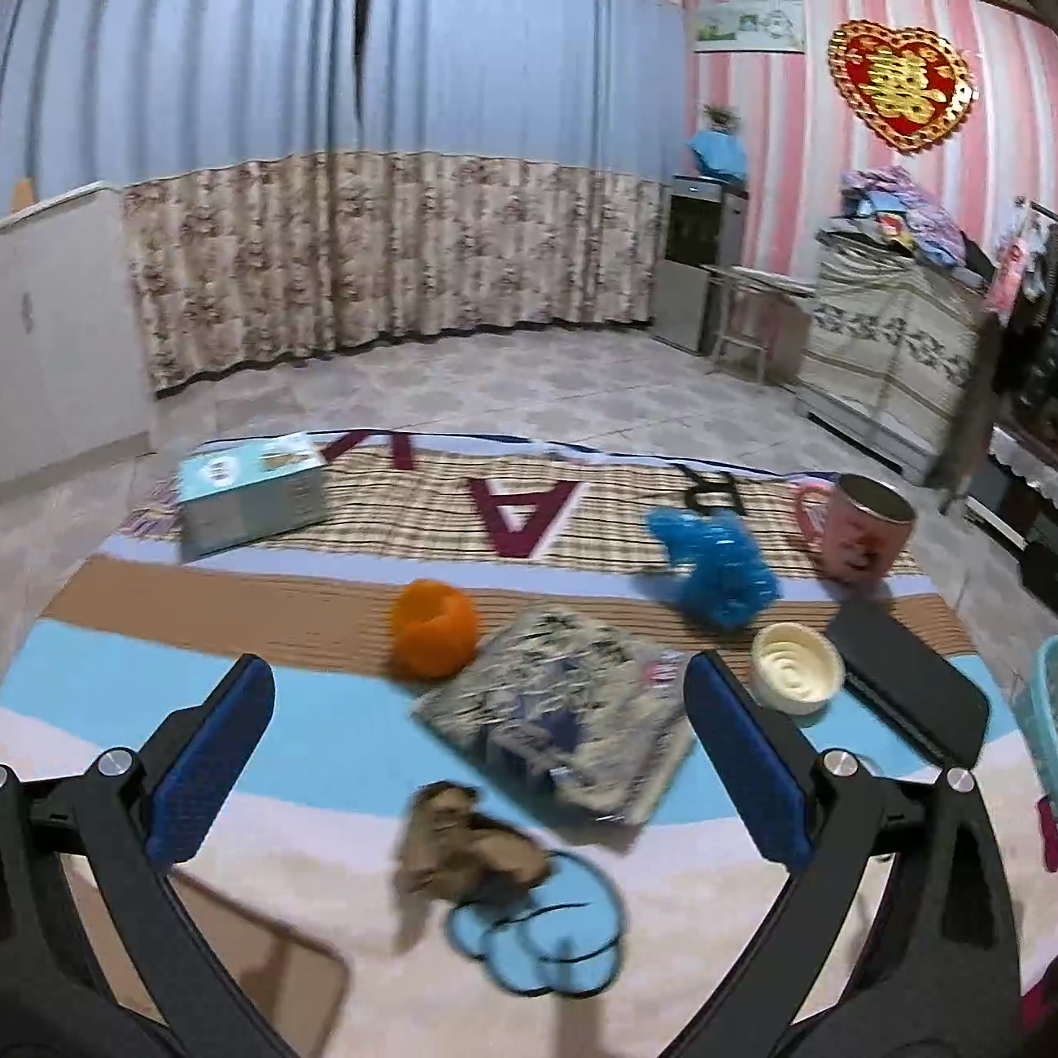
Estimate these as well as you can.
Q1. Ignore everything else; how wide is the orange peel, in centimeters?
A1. 5

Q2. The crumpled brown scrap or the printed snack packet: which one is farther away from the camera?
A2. printed snack packet

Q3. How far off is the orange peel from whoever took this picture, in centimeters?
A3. 24

